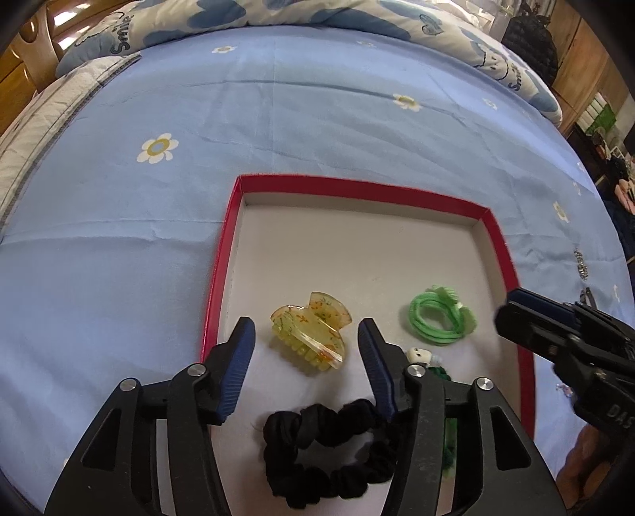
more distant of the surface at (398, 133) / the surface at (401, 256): the surface at (398, 133)
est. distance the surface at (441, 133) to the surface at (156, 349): 361 mm
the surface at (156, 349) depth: 121 mm
